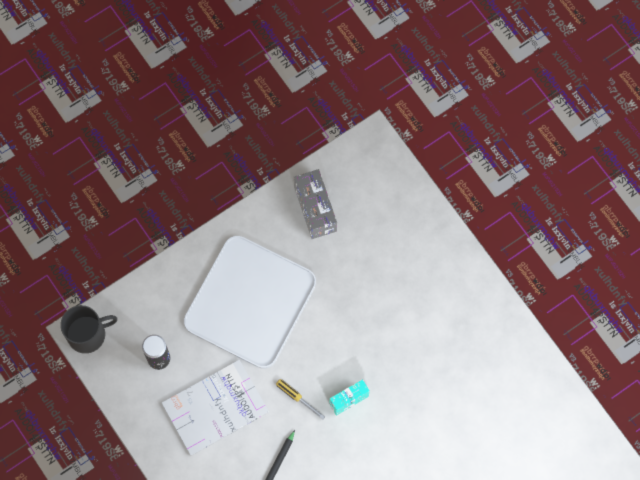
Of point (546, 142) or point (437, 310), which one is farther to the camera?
point (546, 142)

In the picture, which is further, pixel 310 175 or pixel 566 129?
pixel 566 129

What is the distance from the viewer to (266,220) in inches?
153.99

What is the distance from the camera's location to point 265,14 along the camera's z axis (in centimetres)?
486.2

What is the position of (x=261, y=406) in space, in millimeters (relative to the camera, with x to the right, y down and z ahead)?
(-132, 375, 3777)

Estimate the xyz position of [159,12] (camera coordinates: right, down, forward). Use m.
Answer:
(-0.465, -0.660, 4.862)

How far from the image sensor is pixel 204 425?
12.349 feet

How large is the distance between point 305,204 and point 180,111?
1.042 metres

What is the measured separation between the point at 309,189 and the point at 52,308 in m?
1.084

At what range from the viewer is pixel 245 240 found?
12.770ft

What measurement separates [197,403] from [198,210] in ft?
3.356

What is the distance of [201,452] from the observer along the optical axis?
12.329 feet

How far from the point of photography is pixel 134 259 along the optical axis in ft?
15.265

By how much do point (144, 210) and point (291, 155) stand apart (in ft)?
1.450

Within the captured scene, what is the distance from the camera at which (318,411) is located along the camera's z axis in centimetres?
377.2

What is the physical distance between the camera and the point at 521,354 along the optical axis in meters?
3.825

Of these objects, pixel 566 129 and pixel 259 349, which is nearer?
pixel 259 349

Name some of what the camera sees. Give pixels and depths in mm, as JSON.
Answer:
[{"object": "tray", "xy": [250, 302], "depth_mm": 3853}, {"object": "screwdriver", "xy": [296, 396], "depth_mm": 3775}]
